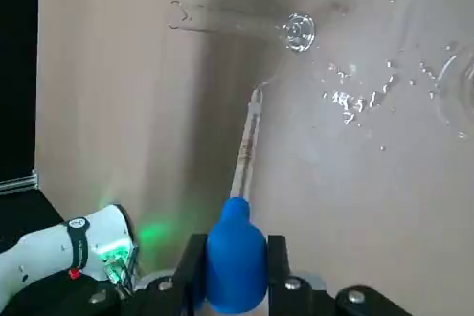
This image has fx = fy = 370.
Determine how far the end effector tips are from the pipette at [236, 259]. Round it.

Roughly 1 in.

